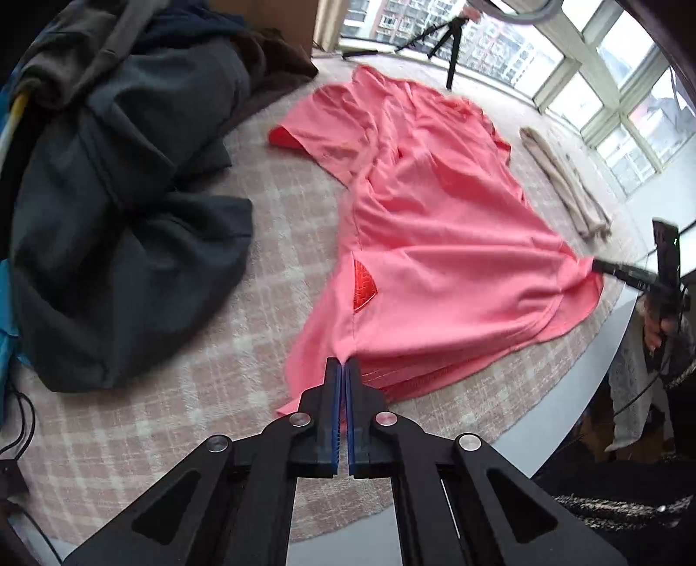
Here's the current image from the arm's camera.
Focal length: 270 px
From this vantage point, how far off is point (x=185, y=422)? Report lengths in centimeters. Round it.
14 cm
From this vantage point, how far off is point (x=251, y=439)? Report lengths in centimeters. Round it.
7 cm
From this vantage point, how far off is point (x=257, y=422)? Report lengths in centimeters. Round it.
15 cm
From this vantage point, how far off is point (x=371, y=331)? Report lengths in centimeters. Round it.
15 cm
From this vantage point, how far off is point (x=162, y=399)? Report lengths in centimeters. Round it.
14 cm
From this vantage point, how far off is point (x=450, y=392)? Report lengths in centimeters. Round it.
18 cm
